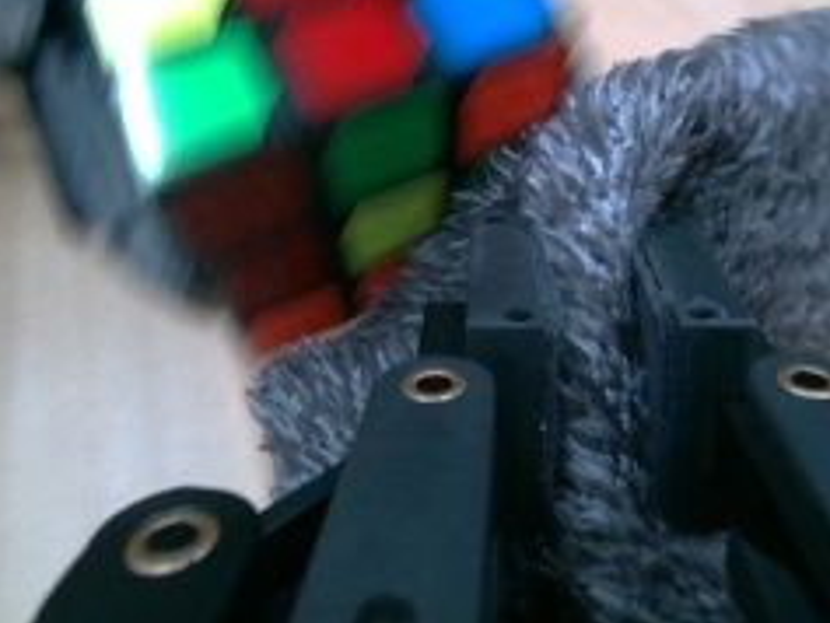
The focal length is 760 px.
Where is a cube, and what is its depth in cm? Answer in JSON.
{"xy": [295, 50], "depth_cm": 9.3}
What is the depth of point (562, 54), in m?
0.11
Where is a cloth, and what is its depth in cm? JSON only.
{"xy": [800, 155], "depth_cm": 10.1}
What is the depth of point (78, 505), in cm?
19.6
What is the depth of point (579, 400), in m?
0.08
